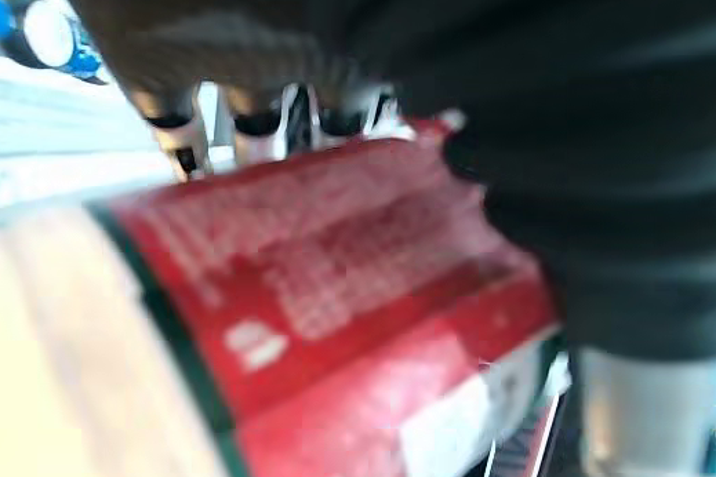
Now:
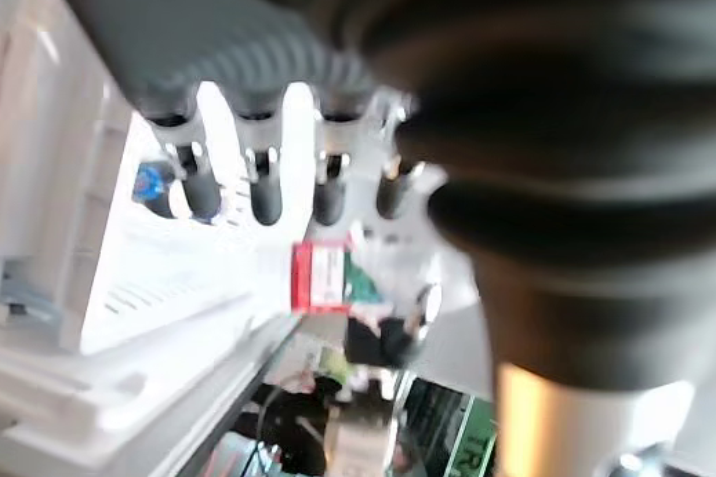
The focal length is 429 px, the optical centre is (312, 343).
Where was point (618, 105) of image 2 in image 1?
on the gripper
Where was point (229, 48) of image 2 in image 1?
moved
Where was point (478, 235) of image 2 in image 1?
on the gripper
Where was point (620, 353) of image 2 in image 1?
on the gripper
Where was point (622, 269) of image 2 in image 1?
on the gripper
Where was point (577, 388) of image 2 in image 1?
on the gripper
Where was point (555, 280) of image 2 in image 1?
on the gripper
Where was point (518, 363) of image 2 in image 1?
on the gripper
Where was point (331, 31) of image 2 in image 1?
on the gripper
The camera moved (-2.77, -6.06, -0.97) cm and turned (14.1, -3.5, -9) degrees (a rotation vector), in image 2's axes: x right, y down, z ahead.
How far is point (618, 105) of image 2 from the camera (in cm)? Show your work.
Same point in image 1: it moves with the camera, so can't triangulate
Depth ≈ 5.0 cm
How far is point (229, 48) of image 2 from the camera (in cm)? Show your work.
Same point in image 1: it moved, so can't triangulate
Depth ≈ 7.9 cm
